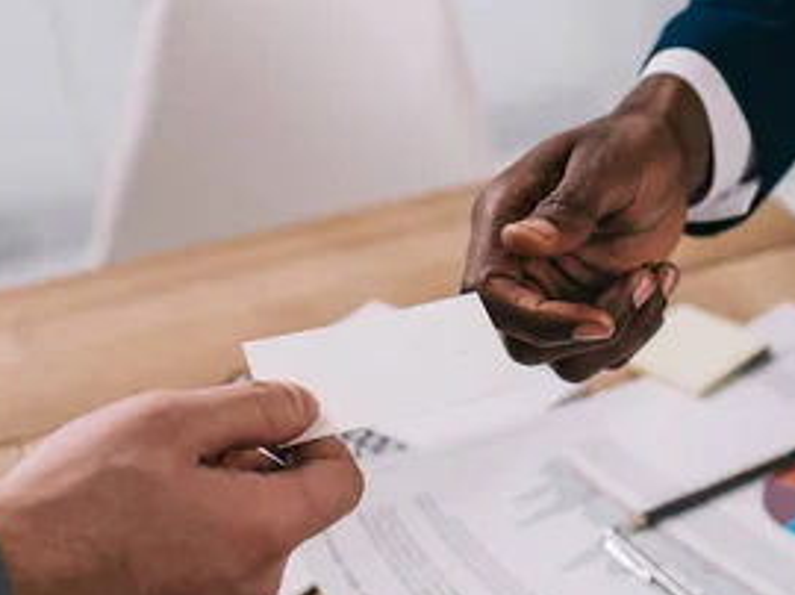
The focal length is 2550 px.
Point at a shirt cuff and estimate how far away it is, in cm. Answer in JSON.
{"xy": [722, 136], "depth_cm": 118.7}
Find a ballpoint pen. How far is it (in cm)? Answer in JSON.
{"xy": [675, 593], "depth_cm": 106.4}
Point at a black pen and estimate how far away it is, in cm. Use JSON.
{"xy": [734, 481], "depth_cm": 112.6}
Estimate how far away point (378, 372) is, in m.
0.997
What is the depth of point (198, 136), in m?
1.547
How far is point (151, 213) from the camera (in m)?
1.546
